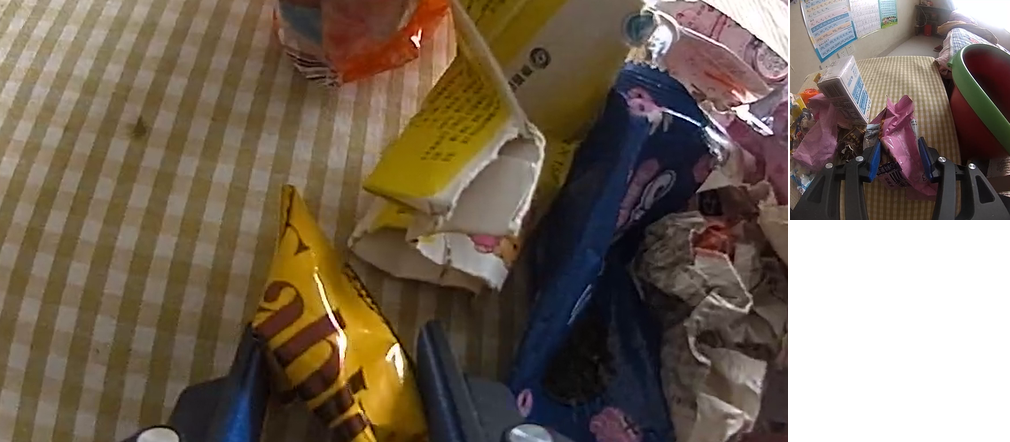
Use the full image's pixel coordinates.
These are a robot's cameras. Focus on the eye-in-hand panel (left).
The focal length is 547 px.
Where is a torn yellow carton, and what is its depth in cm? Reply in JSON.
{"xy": [528, 72], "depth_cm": 13.7}
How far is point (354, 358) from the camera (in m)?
0.102
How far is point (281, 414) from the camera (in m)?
0.125
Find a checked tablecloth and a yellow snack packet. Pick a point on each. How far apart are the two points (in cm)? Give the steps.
Checked tablecloth: pixel (40, 142), depth ≈ 13.4 cm
Yellow snack packet: pixel (333, 345), depth ≈ 10.2 cm
Difference in the image plane ≈ 9.3 cm
Depth difference = 13.4 - 10.2 = 3.2 cm
Total distance = sqrt(difference in the image plane^2 + depth difference^2) = sqrt(9.3^2 + 3.2^2) = 9.8 cm
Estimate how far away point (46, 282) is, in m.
0.121
